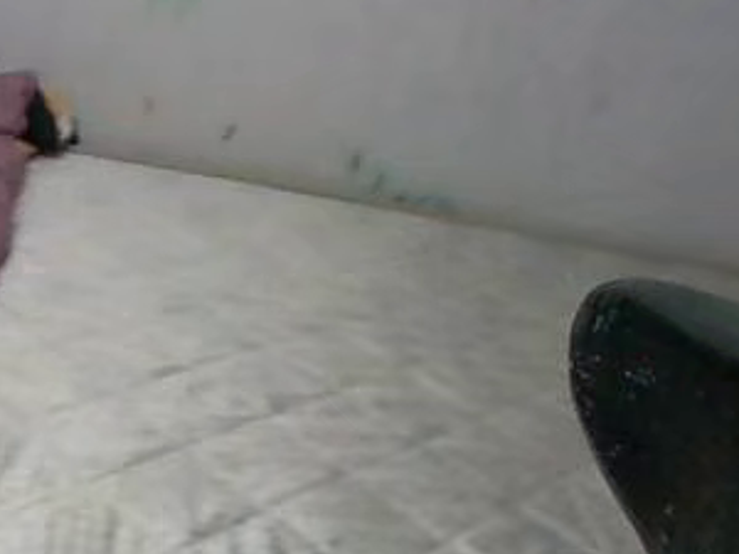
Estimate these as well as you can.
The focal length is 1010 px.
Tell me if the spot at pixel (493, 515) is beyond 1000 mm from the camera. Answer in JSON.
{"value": false}

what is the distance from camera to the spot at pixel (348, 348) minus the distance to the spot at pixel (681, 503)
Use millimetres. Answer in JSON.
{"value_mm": 923}

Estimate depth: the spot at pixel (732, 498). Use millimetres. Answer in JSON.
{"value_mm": 83}

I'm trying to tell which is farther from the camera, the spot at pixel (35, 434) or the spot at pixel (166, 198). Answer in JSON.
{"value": "spot at pixel (166, 198)"}

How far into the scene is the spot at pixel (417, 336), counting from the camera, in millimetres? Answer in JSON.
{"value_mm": 1073}

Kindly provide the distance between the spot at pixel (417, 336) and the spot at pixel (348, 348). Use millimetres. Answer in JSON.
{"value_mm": 94}

